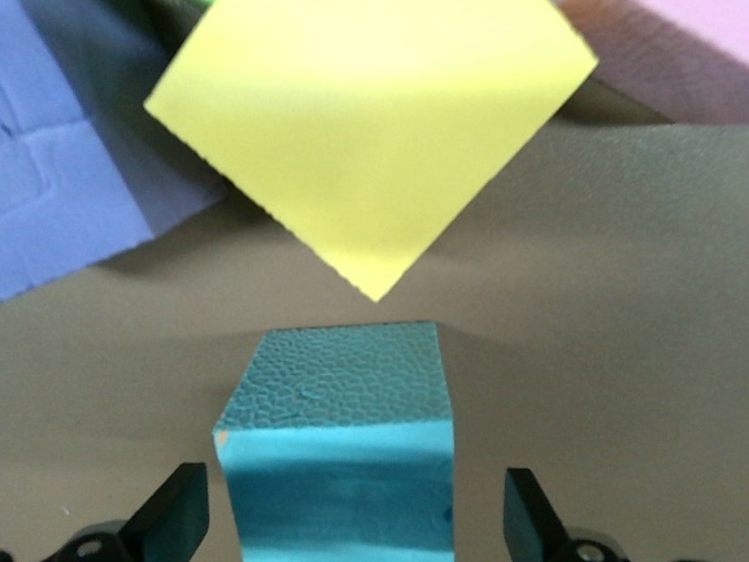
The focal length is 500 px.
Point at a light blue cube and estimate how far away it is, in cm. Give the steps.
Pixel: (339, 479)
Opposite edges: (220, 468), (454, 461)
Span in pixels = sqrt((454 - 220)^2 + (468 - 461)^2) = 234 px
True span ≈ 5.8 cm
Depth = focal length * true span / span in pixels = 500 * 5.8 / 234 = 12.4 cm
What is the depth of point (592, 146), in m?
0.154
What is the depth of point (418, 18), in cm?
9.0
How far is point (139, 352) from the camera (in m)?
0.178
